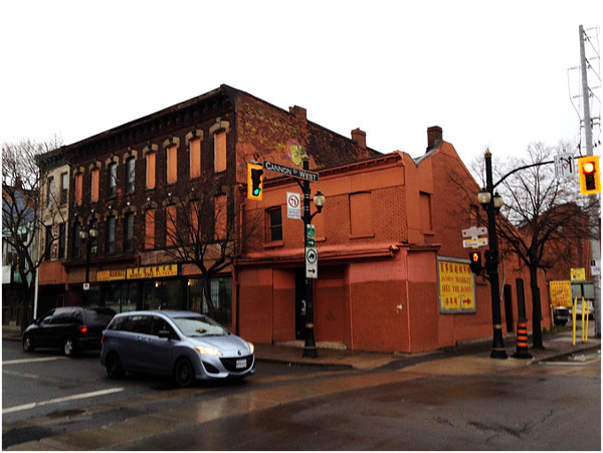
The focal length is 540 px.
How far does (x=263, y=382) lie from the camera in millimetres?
12711

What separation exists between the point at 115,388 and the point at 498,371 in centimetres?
966

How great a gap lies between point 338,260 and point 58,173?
2351 cm

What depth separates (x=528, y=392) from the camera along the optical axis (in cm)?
1058

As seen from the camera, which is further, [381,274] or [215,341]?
[381,274]

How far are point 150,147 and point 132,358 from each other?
1791 cm

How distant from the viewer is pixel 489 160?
17.2 metres

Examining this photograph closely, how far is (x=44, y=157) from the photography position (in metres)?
32.1

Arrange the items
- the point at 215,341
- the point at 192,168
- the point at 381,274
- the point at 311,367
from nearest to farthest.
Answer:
the point at 215,341 < the point at 311,367 < the point at 381,274 < the point at 192,168

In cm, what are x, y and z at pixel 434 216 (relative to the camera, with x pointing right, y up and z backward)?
(517, 39, -2100)

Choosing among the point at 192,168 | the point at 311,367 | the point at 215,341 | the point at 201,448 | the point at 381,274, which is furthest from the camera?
the point at 192,168

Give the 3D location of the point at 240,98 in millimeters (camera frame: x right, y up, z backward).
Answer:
(-2851, 5985, -25344)

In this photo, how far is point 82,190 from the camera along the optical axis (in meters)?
33.5

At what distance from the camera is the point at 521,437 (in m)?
7.05

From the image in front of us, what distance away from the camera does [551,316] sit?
102ft

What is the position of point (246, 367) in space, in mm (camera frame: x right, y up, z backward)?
(-1255, -3223, -12383)

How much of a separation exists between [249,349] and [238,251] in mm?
11327

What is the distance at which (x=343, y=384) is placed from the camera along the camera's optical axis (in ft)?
40.0

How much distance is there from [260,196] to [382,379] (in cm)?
595

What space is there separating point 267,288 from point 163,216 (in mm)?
6886

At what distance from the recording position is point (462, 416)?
8406 mm

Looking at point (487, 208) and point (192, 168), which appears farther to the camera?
point (192, 168)

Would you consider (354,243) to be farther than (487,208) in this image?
Yes
